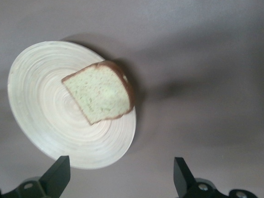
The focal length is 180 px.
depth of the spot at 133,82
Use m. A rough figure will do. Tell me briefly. The distance between the lens and the spot at 133,82 is 0.36 metres.
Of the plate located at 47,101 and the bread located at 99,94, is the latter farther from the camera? no
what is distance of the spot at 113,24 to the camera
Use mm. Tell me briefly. The spot at 113,24 sits 323 millimetres from the camera.
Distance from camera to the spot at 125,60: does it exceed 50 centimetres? no
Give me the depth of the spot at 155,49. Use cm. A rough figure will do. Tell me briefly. From the lens, the spot at 155,49 is about 32 centimetres away.
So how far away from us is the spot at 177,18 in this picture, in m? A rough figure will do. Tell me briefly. Looking through the camera, the spot at 177,18 is about 0.29 metres away.
